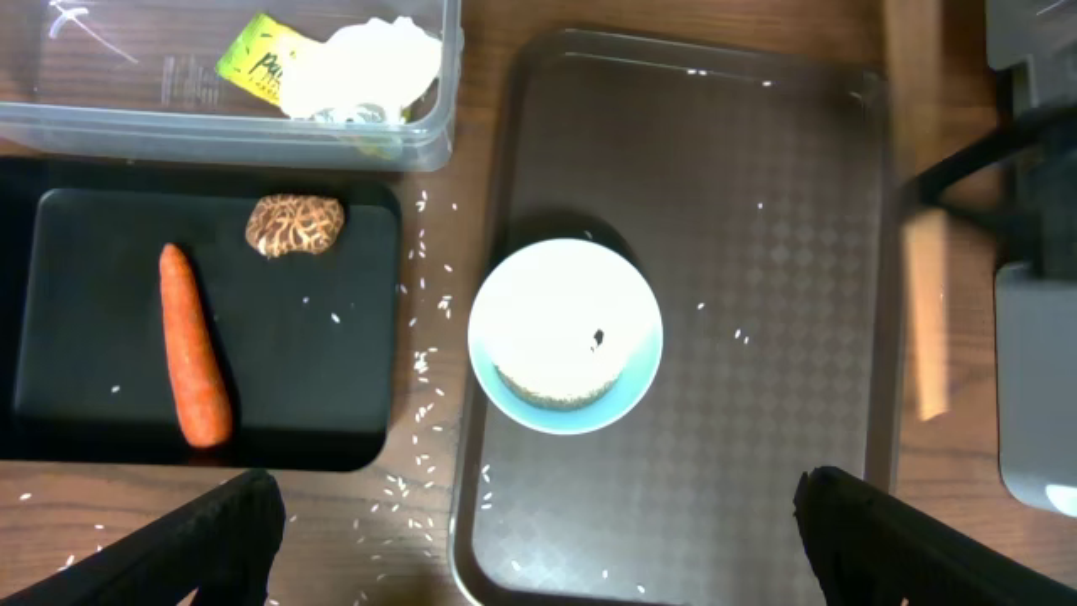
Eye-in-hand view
> What is the real-world size of the carrot at its longest (m)?
Approximately 0.133 metres
> Say the depth of the brown serving tray at pixel (694, 154). In m, please.
Approximately 0.397 metres
